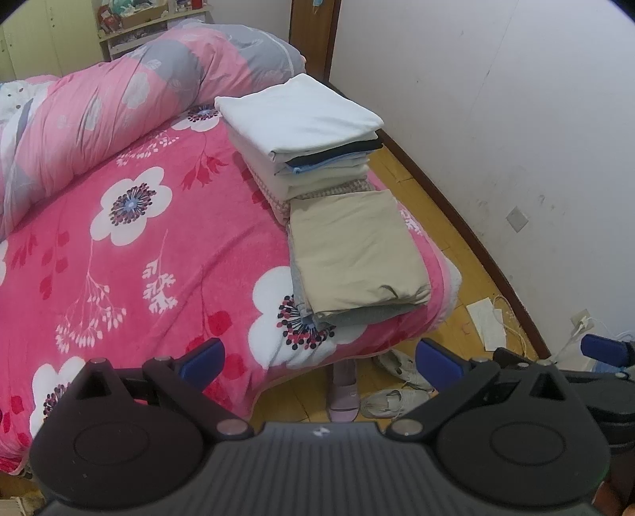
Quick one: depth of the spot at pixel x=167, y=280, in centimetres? Roughly 43.8 cm from the viewpoint.
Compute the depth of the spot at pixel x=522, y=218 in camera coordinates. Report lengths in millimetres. 1006 mm.
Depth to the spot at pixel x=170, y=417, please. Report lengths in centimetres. It's 6.1 cm away.
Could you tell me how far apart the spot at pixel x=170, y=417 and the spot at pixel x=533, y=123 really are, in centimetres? About 122.8 cm.
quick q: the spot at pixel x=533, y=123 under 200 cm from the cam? yes
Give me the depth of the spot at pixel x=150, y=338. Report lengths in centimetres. Roughly 39.4 cm from the viewpoint.
